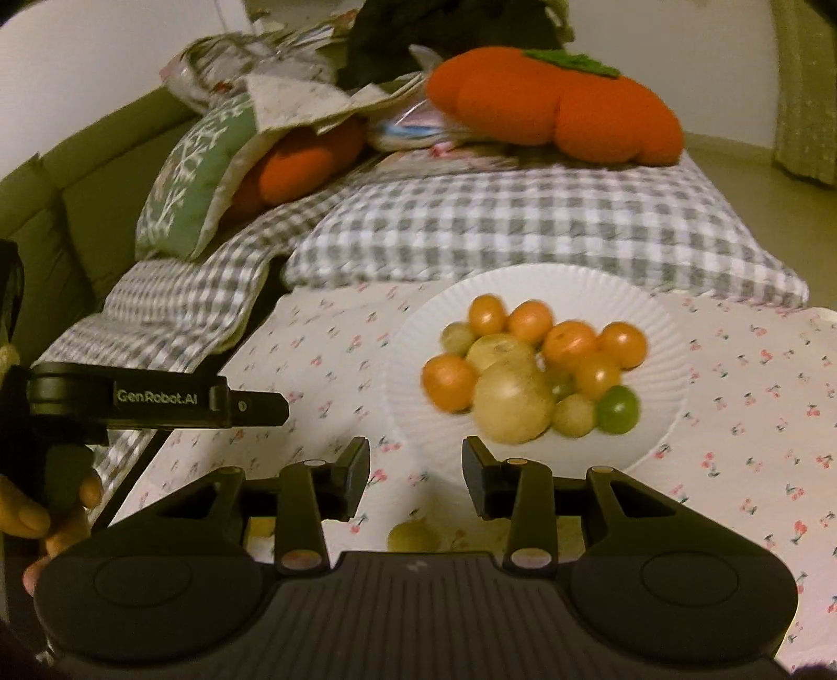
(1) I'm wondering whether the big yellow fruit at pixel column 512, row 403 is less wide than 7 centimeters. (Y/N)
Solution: Y
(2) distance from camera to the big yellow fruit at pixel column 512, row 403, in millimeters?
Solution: 209 millimeters
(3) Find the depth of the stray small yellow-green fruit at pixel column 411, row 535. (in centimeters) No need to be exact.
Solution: 20 centimeters
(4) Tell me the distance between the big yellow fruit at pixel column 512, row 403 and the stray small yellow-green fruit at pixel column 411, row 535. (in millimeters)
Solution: 93 millimeters
